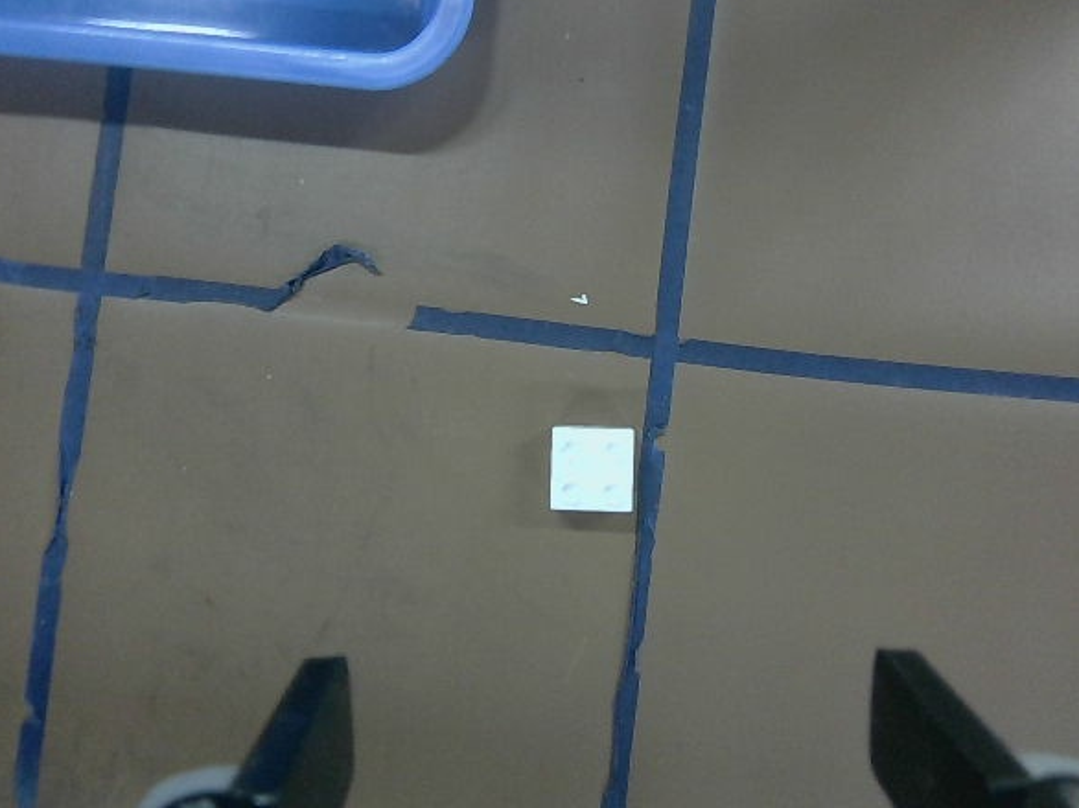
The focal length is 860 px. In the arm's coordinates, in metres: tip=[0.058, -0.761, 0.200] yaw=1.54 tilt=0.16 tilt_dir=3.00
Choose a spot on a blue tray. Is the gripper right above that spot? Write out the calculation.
Blue tray: pixel (345, 6)
Spot straight below the gripper: (570, 538)
Offset right in the picture ≈ -0.087 m
Offset up in the picture ≈ 0.221 m
Picture right, in the arm's axes = (cos(yaw), sin(yaw)) = (cos(1.54), sin(1.54)) = (0.031, 1.000)
Picture up, in the arm's axes = (-sin(yaw), cos(yaw)) = (-1.000, 0.031)
Move = offset right × picture right + offset up × picture up = -0.087 × (0.031, 1.000) + 0.221 × (-1.000, 0.031) = (-0.224, -0.080) m
Target = tip + move = (0.058, -0.761) + (-0.224, -0.080) = (-0.166, -0.841) m
Length of the move = √((-0.224)² + (-0.080)²) = 0.238 m
Lined up (within 0.02 m)? 0.238 ≥ 0.02, so no
